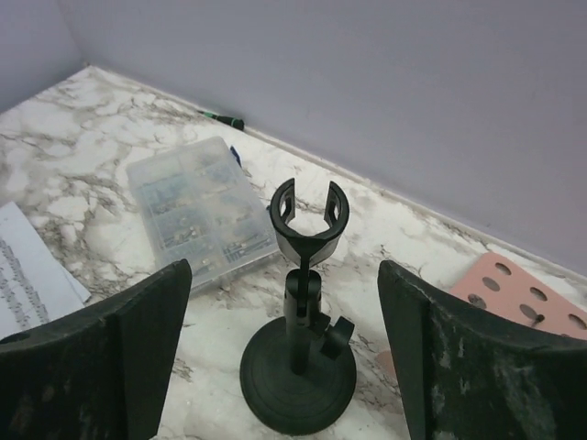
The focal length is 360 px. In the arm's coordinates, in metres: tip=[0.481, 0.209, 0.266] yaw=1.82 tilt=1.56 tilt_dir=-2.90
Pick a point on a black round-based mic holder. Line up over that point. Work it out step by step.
Black round-based mic holder: pixel (298, 368)
Going straight down, the gripper lands at: (282, 404)
Error right in the image ≈ 0.015 m
Error up in the image ≈ 0.026 m
Image right, in the arm's axes = (cos(yaw), sin(yaw)) = (cos(1.82), sin(1.82)) = (-0.247, 0.969)
Image up, in the arm's axes = (-sin(yaw), cos(yaw)) = (-0.969, -0.247)
Move = error right × image right + error up × image up = 0.015 × (-0.247, 0.969) + 0.026 × (-0.969, -0.247) = (-0.029, 0.008) m
Goal = tip + move = (0.481, 0.209) + (-0.029, 0.008) = (0.452, 0.217) m
Distance to move = √((-0.029)² + 0.008²) = 0.030 m
Lined up already (within 0.02 m)? 0.030 ≥ 0.02, so no
